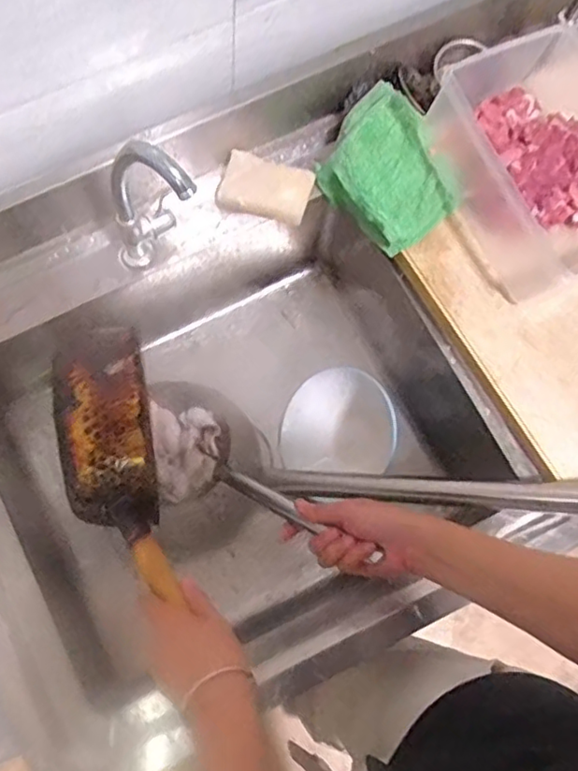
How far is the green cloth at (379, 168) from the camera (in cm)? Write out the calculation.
Opposite edges: (347, 114), (449, 216)
True size ≈ 16.4 cm
Size in the image = sqrt((449 - 347)^2 + (216 - 114)^2) = 144 px
Focal length ≈ 610 px
Distance = focal length * true size / size in the image = 610 * 16.4 / 144 = 69.5 cm
